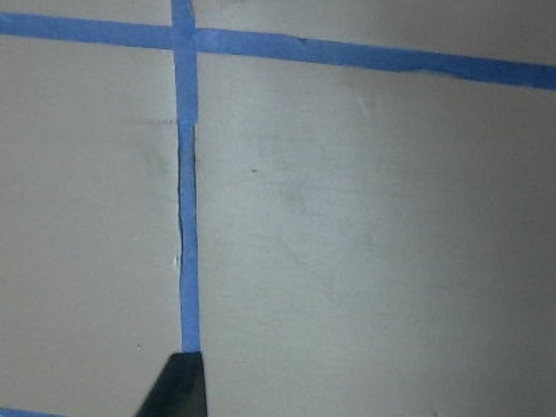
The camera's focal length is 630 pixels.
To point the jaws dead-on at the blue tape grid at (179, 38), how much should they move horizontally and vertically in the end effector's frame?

It's 8.5cm left and 8.9cm up in the gripper's frame.

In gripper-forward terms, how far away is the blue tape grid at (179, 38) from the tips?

12.6cm or so.

